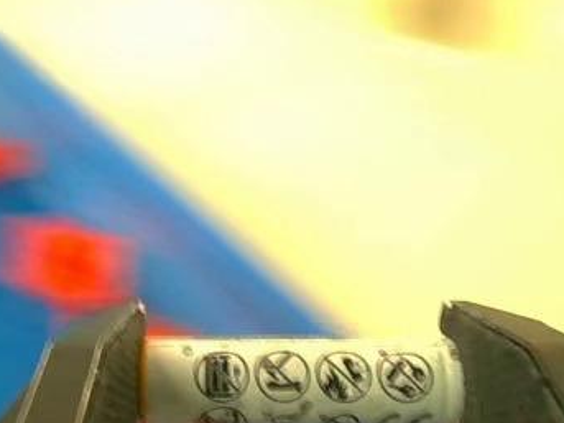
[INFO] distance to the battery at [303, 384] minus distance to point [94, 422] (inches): 1.0
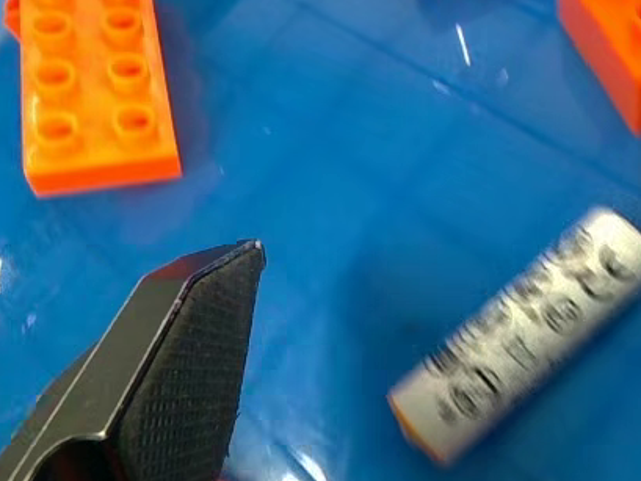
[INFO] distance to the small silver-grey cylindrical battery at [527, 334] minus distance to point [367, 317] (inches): -0.9
